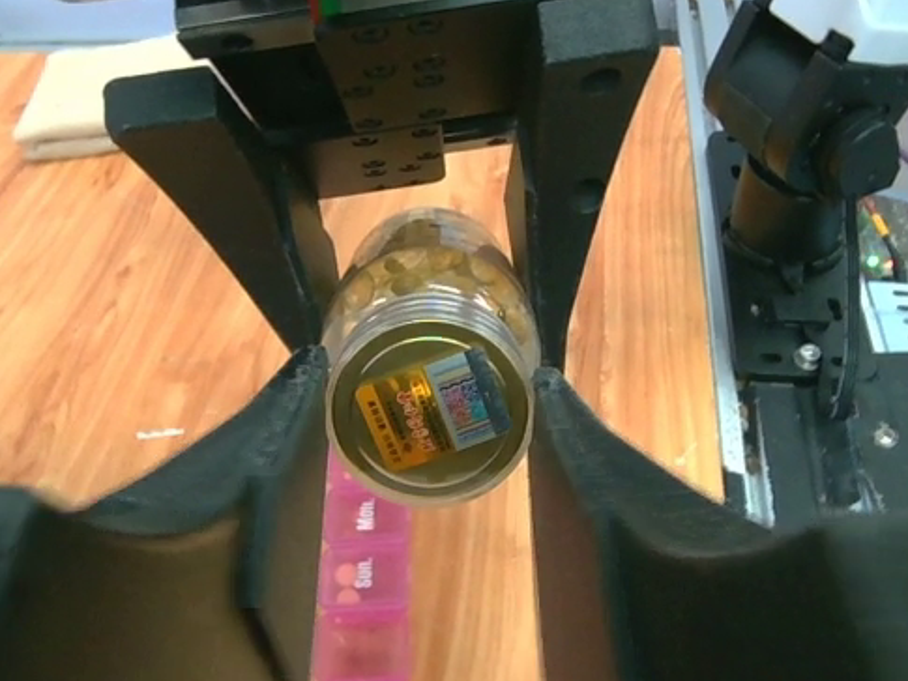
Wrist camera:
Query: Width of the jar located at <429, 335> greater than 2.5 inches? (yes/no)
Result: No.
